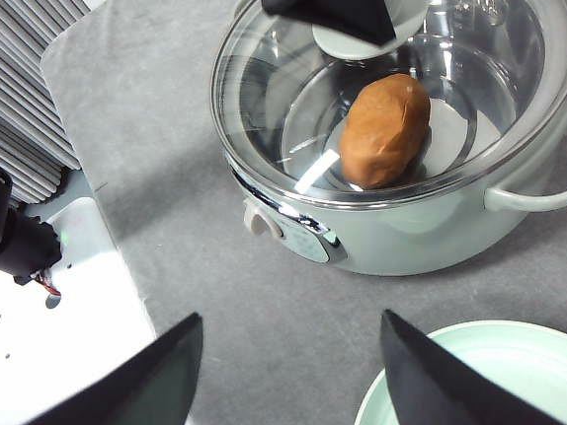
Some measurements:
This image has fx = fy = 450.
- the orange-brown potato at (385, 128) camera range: 31.2 centimetres.
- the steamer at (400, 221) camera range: 26.3 centimetres.
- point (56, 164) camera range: 160.5 centimetres.
